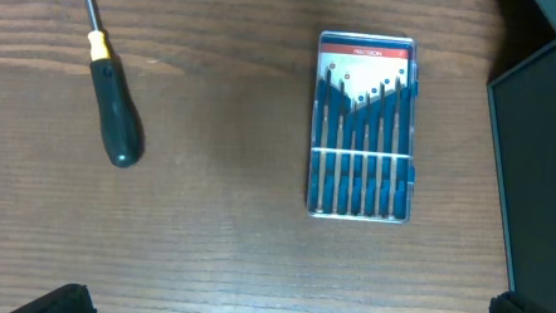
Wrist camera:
In three-dimensional space, how far apart are pixel 318,297 and pixel 401,143 in m? Just the number. Answer: 0.121
What is the Euclidean distance between pixel 308,278 and pixel 150,156 in m? Just the number. Answer: 0.140
Could you estimate how far pixel 342,97 is from the camera in m? Just the number. Answer: 0.293
